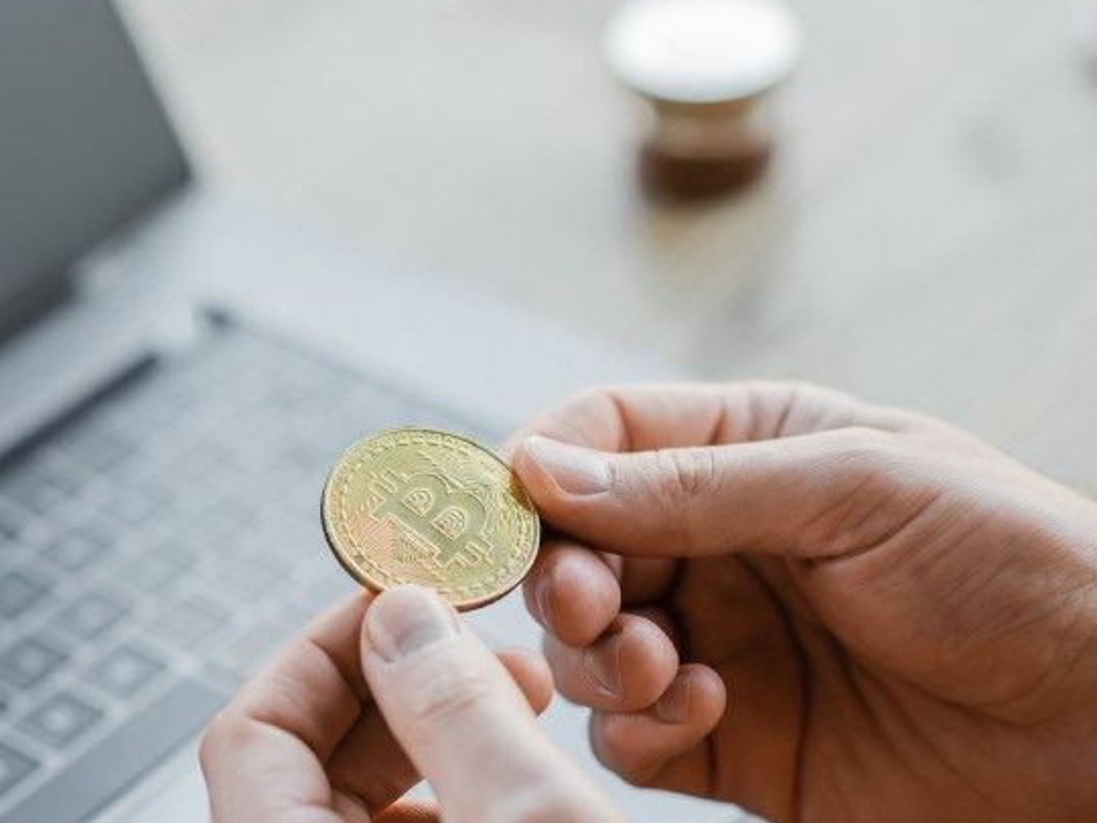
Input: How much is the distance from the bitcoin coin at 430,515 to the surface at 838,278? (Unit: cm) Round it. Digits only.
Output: 20
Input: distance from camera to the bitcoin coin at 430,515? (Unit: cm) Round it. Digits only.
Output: 59
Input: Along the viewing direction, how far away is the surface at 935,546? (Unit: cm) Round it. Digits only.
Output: 60
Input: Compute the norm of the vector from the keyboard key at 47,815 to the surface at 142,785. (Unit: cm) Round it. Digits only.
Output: 2
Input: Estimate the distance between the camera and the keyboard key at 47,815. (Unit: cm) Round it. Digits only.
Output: 62
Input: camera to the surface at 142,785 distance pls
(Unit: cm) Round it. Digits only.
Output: 62
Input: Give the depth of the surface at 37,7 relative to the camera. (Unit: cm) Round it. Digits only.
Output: 71
